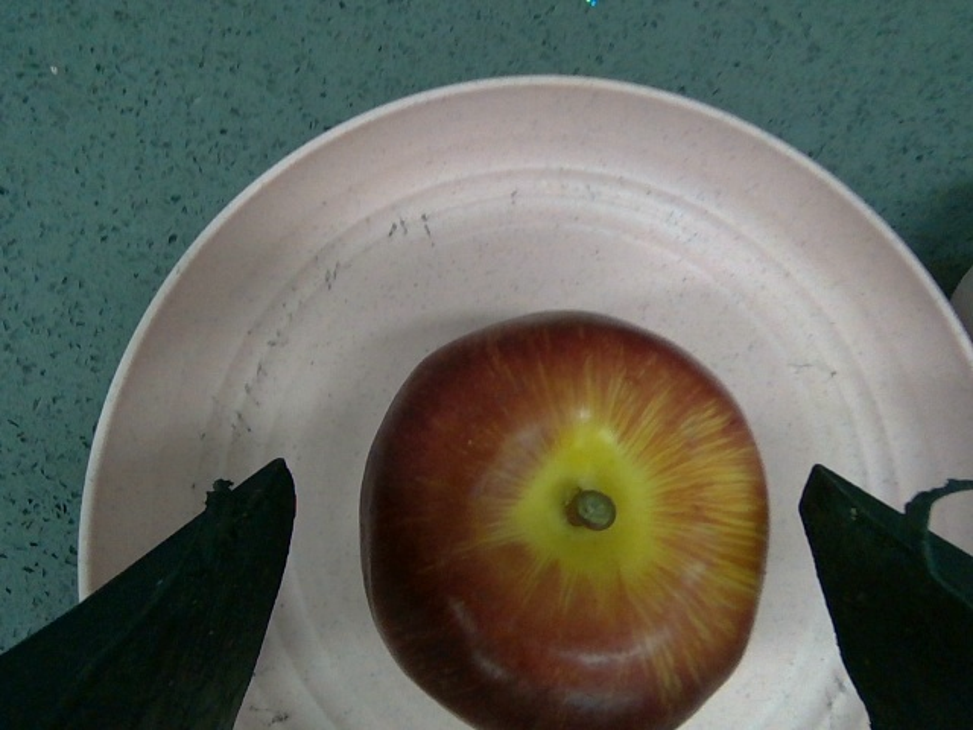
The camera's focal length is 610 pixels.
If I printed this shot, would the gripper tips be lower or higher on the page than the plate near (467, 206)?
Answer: Lower
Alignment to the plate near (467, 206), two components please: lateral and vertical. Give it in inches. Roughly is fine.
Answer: Left: 1 inch; up: 1 inch
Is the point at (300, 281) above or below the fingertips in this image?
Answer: Above
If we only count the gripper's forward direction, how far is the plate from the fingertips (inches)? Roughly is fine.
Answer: 4 inches
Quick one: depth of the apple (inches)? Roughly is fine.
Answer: 4 inches
